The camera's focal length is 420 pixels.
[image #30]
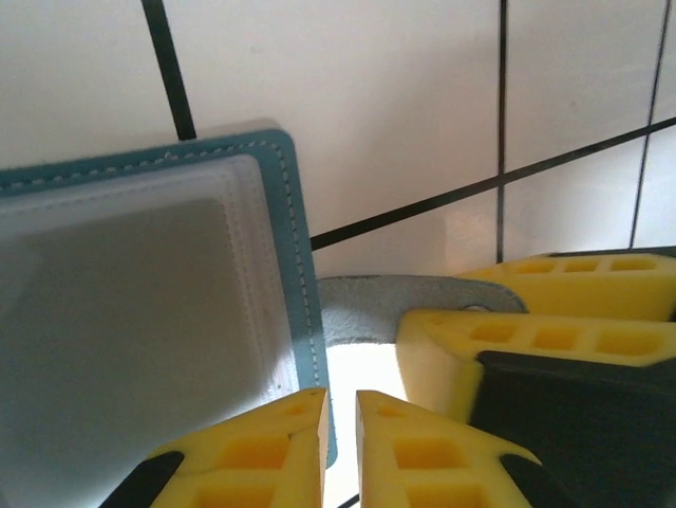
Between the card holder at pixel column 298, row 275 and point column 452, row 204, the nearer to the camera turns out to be the card holder at pixel column 298, row 275.
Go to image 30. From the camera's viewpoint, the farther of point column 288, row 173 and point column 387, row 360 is point column 387, row 360.
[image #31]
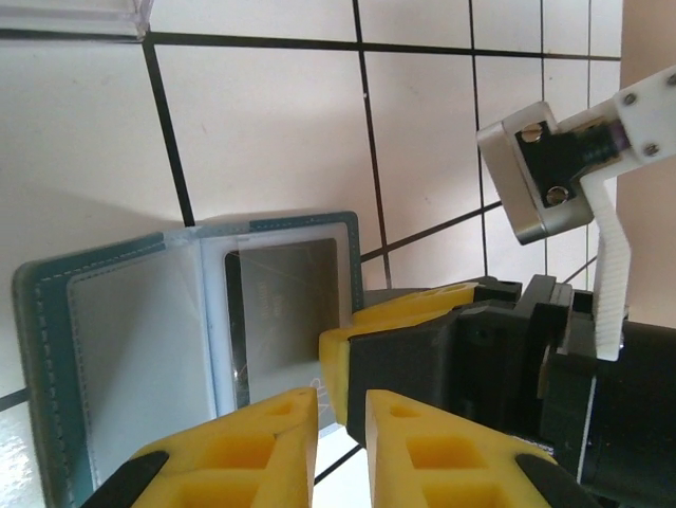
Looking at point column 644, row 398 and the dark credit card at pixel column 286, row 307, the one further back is the dark credit card at pixel column 286, row 307.
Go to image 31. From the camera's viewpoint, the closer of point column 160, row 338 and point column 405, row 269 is point column 160, row 338.
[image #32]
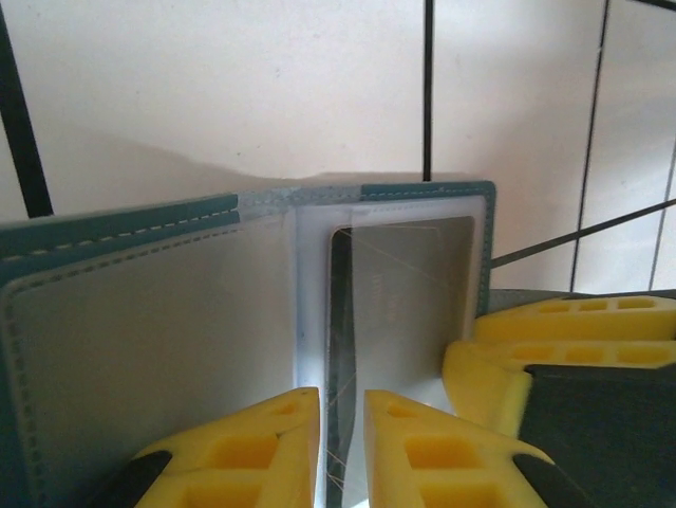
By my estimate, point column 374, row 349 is 120 mm from the camera.
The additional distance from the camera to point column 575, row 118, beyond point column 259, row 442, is 100 mm.
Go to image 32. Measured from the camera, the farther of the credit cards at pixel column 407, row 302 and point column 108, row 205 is the credit cards at pixel column 407, row 302.
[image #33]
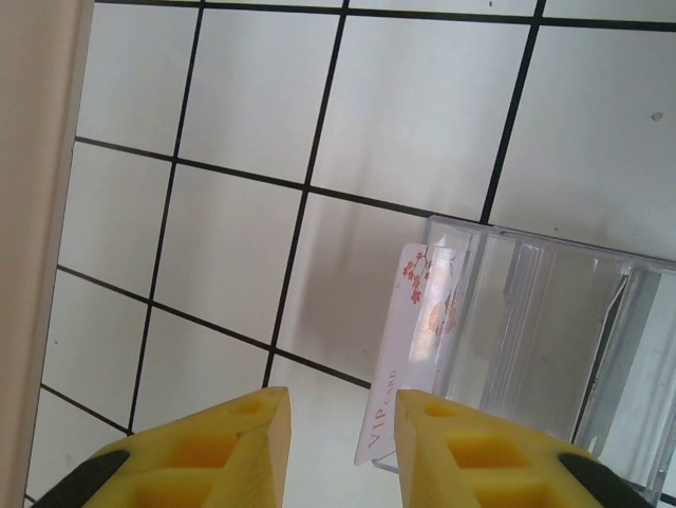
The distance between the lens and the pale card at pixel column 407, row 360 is 167 mm.
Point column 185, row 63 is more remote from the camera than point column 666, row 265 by 92 mm.
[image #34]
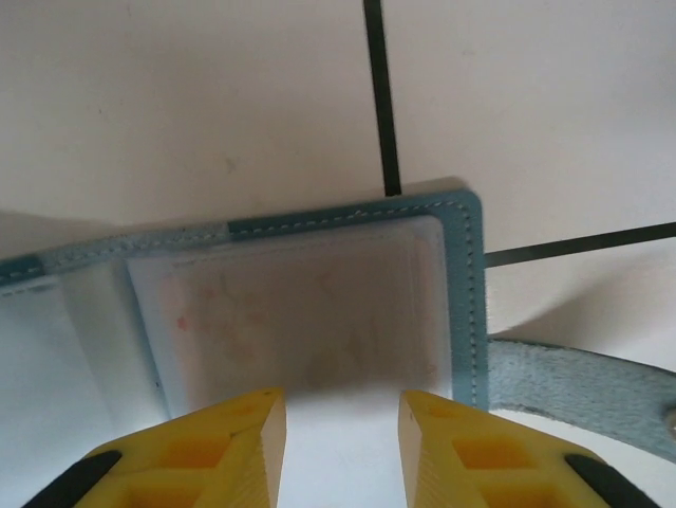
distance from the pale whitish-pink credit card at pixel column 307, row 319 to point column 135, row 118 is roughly 58 mm
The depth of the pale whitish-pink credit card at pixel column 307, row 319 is 97 mm.
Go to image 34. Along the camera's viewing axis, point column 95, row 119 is 89 mm out.
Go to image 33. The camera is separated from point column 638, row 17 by 182 mm.
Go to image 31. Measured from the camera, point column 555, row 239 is 369 mm away.
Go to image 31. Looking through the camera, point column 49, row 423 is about 123 mm away.
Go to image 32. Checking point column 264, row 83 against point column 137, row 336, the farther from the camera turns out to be point column 264, row 83.
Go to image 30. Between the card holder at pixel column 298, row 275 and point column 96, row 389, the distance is 51 mm.
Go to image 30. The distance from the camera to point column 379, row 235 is 122 mm.
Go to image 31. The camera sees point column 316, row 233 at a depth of 189 mm.
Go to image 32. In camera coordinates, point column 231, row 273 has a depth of 91 mm.
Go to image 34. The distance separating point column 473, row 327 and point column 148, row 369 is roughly 79 mm.
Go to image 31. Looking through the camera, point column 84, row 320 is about 130 mm away.
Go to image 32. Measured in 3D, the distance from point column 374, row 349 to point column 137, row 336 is 67 mm.
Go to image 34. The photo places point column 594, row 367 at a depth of 99 mm.
